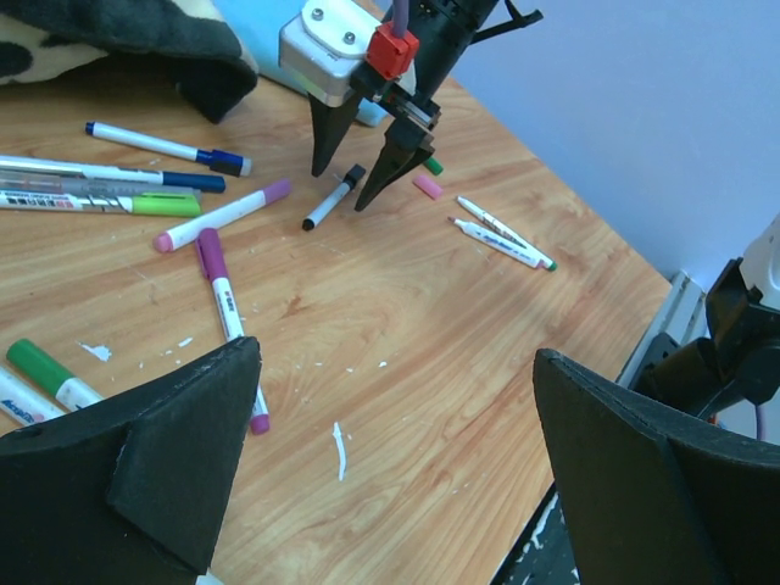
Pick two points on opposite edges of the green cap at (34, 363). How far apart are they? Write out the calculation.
Actual size ≈ 3.1 cm
Edge pixels: (11, 345), (61, 384)
Size in pixels = sqrt((61 - 11)^2 + (384 - 345)^2) = 63 px
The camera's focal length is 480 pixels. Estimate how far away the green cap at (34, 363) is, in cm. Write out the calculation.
Depth = focal length * actual size / size in pixels = 480 * 3.1 / 63 = 23.6 cm
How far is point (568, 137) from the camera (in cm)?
71.1
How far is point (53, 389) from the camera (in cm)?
21.6
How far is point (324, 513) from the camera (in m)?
0.247
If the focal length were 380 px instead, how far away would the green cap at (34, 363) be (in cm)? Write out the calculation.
Depth = focal length * actual size / size in pixels = 380 * 3.1 / 63 = 18.7 cm
